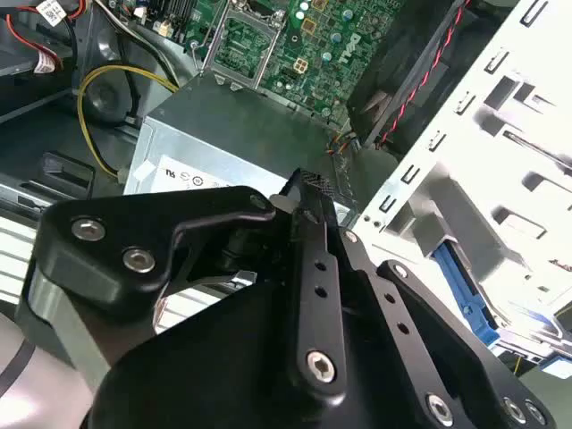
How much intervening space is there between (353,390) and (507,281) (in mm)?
253

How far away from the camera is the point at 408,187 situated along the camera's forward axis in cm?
20.1

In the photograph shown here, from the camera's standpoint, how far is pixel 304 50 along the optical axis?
0.308 metres

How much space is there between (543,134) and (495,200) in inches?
3.14

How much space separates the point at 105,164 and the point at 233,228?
24.0 centimetres

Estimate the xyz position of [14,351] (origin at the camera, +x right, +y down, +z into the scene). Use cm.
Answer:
(-32.7, 16.9, 42.4)

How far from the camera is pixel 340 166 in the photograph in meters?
0.276

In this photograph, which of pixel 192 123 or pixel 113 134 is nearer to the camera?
pixel 192 123

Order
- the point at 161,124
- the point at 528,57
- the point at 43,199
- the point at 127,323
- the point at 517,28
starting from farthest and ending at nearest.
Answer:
1. the point at 528,57
2. the point at 43,199
3. the point at 161,124
4. the point at 517,28
5. the point at 127,323

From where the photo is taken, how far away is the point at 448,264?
35.8cm

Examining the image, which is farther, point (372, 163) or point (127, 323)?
point (372, 163)

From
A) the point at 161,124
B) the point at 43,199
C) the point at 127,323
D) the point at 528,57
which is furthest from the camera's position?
the point at 528,57

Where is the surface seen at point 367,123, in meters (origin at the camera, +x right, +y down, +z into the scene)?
(0.051, -0.054, 0.218)

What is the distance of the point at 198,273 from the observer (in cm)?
10.5

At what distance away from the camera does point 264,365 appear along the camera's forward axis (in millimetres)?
70

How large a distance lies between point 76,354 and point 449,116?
0.181 metres

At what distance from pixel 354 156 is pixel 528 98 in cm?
16.8

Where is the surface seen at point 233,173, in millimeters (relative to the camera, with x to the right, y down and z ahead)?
(-31, -23, 218)

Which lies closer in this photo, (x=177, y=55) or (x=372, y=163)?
(x=372, y=163)

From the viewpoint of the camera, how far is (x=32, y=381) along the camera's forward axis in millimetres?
410

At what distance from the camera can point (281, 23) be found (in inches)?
11.65

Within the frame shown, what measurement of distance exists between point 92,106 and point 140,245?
1.095 feet

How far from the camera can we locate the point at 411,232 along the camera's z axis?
0.418m
